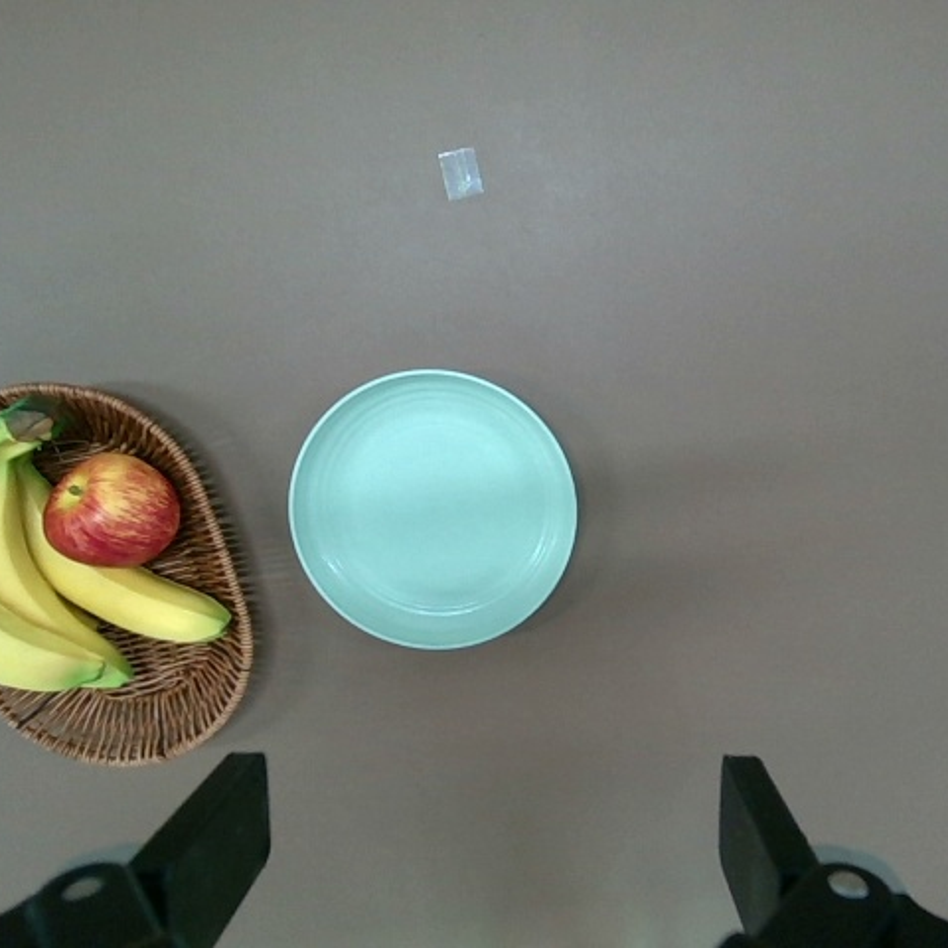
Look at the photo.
<question>After the wrist spins the camera 360 degrees about its viewing axis, where does the apple appear, left or right?</question>
<answer>left</answer>
<question>Nudging the apple sideways with fingers on its left side in the camera's view: away from the gripper or toward the gripper?</question>
<answer>toward the gripper</answer>
